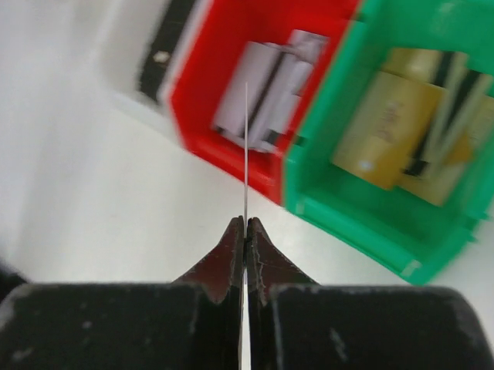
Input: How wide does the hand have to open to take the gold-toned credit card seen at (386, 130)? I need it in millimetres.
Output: about 53 millimetres
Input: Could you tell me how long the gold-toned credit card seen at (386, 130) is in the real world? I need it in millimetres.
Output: about 85 millimetres
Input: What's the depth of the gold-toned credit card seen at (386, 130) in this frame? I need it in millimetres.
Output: about 264 millimetres
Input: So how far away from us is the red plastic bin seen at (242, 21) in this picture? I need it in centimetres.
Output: about 29.4 centimetres
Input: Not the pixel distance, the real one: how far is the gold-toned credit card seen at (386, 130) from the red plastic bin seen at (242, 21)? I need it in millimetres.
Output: about 156 millimetres
